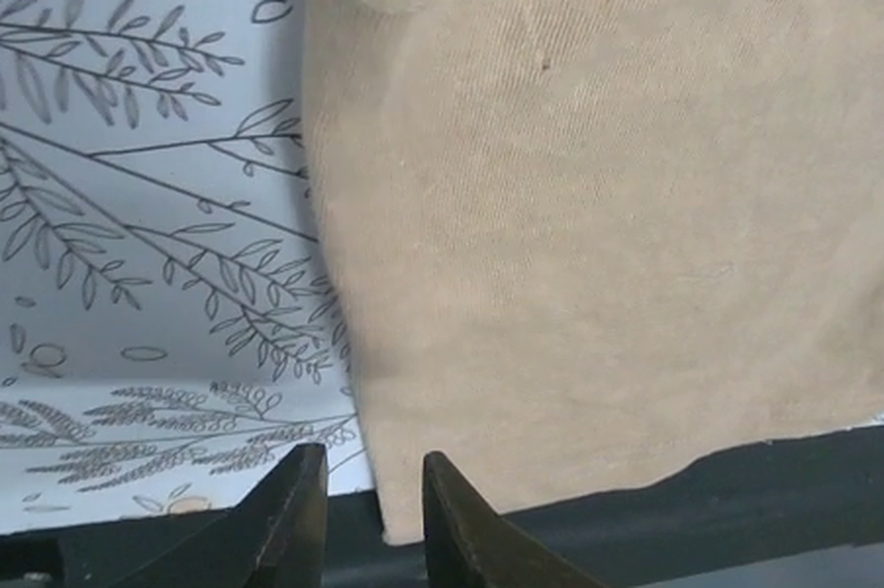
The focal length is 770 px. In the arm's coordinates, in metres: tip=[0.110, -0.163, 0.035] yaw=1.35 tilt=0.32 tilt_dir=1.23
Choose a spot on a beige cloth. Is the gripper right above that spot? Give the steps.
Beige cloth: at (667, 157)
Where the gripper would land: (335, 373)
Offset right in the picture ≈ 0.063 m
Offset up in the picture ≈ 0.044 m
Picture right, in the arm's axes = (cos(yaw), sin(yaw)) = (cos(1.35), sin(1.35)) = (0.219, 0.976)
Picture up, in the arm's axes = (-sin(yaw), cos(yaw)) = (-0.976, 0.219)
Move = offset right × picture right + offset up × picture up = 0.063 × (0.219, 0.976) + 0.044 × (-0.976, 0.219) = (-0.029, 0.071) m
Goal = tip + move = (0.110, -0.163) + (-0.029, 0.071) = (0.081, -0.092) m
Length of the move = √((-0.029)² + 0.071²) = 0.077 m
Lined up (within 0.02 m)? 0.077 ≥ 0.02, so no
